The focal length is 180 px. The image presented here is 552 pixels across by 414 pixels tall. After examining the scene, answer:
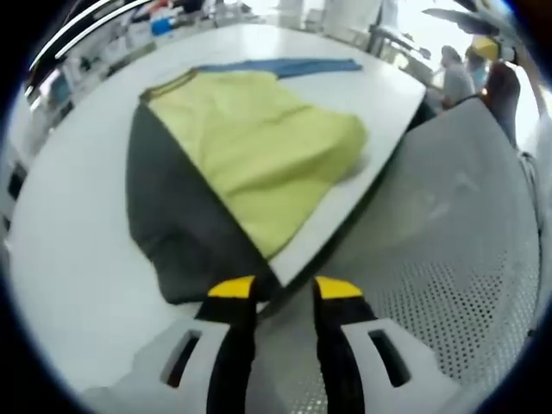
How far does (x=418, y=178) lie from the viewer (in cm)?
20.9

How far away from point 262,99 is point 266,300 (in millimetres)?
264

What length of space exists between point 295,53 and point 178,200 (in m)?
0.511

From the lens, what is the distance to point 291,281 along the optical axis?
150mm

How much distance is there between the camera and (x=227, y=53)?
0.389 metres

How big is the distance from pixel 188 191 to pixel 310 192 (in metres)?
0.117

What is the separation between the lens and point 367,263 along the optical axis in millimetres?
162

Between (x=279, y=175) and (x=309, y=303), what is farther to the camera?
(x=279, y=175)

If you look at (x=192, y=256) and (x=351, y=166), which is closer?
(x=192, y=256)

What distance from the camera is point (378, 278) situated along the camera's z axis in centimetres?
15.4

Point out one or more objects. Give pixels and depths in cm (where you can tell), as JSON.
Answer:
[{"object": "grey mesh chair", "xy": [448, 224]}, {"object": "blue sleeve", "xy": [285, 66], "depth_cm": 33.1}, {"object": "dark grey sleeve", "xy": [172, 216], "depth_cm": 14.1}, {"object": "white table", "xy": [69, 224]}]

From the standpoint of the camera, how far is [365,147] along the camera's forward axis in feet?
0.750

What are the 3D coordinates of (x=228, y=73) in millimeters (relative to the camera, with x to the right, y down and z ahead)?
(-115, -266, 302)

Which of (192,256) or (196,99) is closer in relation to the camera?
(192,256)

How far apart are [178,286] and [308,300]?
108 mm

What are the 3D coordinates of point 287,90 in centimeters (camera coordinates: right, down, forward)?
(0.7, -17.7, 25.7)

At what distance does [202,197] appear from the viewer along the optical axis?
0.482 ft

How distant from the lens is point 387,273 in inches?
6.10
